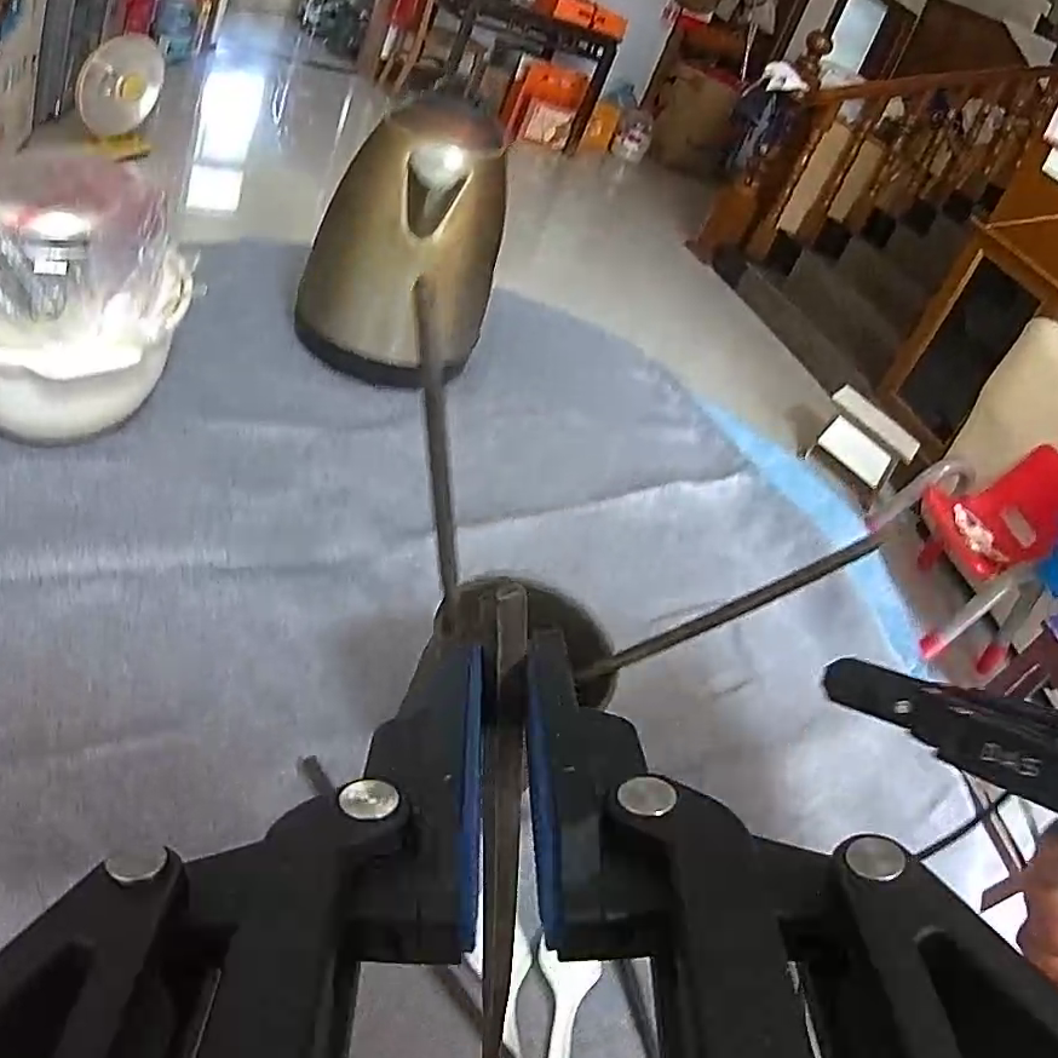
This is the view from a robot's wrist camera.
Which would a lidar pulse from the camera bounce back from later: the brass kettle or the plastic-wrapped lid?

the brass kettle

Does the plastic-wrapped lid sit sideways between the brass kettle and the image's right edge?

no

To get the plastic-wrapped lid sharp after focusing on the brass kettle, would the focus have to move farther out?

no

Suppose a bug flipped the camera feed horizontally. Would the plastic-wrapped lid then show up to the right or left of the brass kettle?

right

